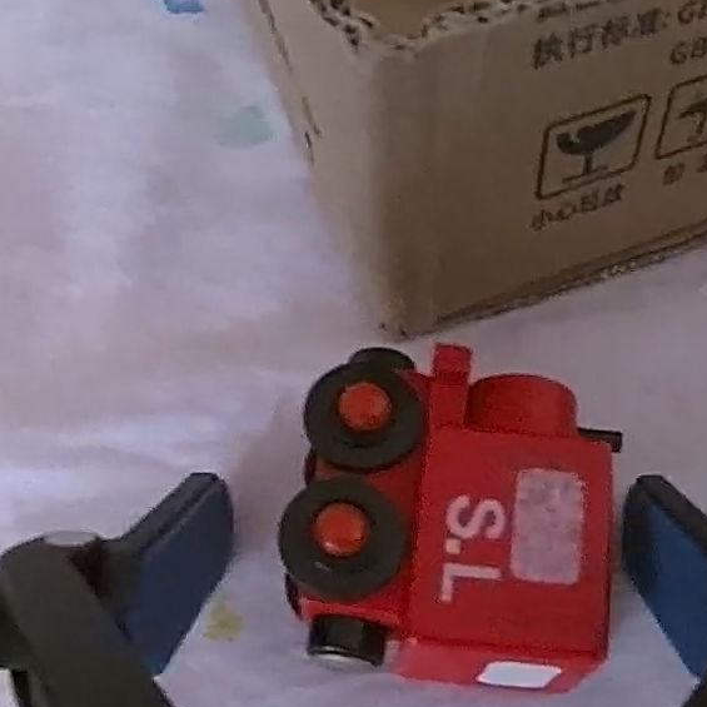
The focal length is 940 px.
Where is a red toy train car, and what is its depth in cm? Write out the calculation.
Position in the image: (451, 524)
Endpoints: (295, 498), (612, 529)
Size in pixels = √((612 - 295)² + (529 - 498)²) = 319 px
Real size ≈ 4.7 cm
Distance from the camera = focal length · real size / size in pixels = 940 · 4.7 / 319 = 13.8 cm
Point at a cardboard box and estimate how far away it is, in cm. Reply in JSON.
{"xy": [499, 147], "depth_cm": 14.2}
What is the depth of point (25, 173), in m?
0.20
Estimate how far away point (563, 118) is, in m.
0.14
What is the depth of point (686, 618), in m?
0.11
